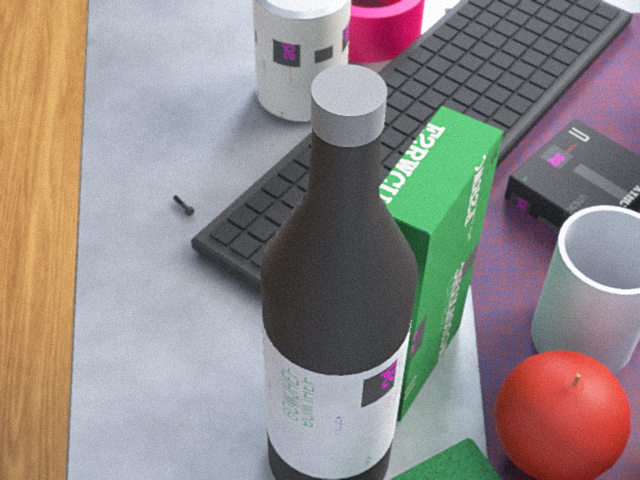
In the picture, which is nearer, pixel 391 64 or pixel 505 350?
pixel 505 350

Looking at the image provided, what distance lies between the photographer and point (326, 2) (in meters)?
0.743

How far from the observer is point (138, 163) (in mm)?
787

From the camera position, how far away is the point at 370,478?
23.46 inches

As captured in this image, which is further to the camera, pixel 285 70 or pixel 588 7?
pixel 588 7

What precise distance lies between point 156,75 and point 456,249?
380 mm

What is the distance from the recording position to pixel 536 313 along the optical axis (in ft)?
2.222

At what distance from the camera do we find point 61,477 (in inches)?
52.32

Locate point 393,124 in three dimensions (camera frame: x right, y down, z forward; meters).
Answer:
(0.057, -0.090, 0.794)

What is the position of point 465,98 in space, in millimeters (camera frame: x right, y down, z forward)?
(117, -113, 814)

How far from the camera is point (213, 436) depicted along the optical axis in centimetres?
63.8

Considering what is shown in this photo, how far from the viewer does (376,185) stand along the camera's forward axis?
17.06 inches

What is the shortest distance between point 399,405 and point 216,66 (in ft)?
1.200

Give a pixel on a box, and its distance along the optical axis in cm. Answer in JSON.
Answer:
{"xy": [575, 177], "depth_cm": 74.9}

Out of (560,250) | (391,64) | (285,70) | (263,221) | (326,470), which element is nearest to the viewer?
(326,470)

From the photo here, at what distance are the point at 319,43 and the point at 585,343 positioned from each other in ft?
0.966

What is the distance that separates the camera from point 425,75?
2.726 ft

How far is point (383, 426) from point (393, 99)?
33.5 centimetres
